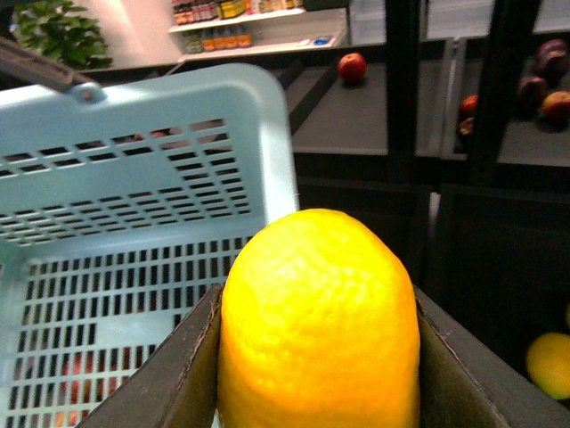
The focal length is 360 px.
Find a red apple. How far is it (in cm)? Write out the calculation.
Location: (352, 66)
Edges: (345, 54), (360, 84)
Size in the image = sqrt((360 - 345)**2 + (84 - 54)**2) = 34 px
Physical size ~ 11.6 cm
Distance = focal length * physical size / size in the image = 360 * 11.6 / 34 = 122.8 cm
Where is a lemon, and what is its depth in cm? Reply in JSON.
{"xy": [318, 293], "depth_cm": 7.2}
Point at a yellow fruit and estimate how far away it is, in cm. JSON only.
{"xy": [549, 365], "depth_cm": 46.6}
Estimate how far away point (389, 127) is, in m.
0.71
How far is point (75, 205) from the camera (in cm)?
33.5
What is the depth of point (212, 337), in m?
0.08
